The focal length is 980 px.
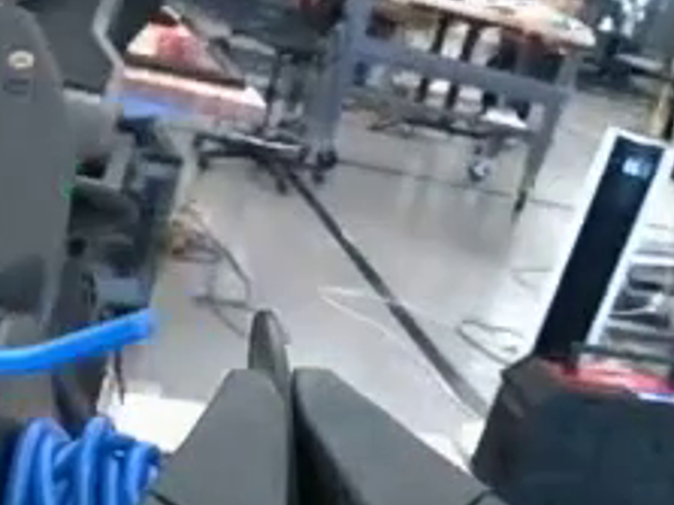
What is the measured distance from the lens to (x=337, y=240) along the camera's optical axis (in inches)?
158.25

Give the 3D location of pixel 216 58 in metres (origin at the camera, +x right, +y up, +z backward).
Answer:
(-0.307, 0.482, -2.409)

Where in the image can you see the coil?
[68, 494]

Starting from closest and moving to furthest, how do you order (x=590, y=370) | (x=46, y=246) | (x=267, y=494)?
(x=267, y=494), (x=46, y=246), (x=590, y=370)

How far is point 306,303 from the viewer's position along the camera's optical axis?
330.8 cm

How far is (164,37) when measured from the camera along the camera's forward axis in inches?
96.51

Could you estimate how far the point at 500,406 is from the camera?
2.41 metres

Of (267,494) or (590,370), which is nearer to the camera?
(267,494)

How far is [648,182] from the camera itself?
8.050ft

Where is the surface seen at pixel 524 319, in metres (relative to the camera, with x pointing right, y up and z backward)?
(0.676, -0.246, -3.766)

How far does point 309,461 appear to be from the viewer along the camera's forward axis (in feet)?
0.29

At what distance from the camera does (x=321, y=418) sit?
0.296 feet

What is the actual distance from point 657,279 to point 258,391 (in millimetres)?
3788

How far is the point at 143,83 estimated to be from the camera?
6.535ft

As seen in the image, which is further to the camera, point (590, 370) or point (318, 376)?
point (590, 370)

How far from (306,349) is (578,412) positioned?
94.6 centimetres

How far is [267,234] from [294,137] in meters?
0.79

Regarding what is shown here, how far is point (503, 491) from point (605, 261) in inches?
24.66
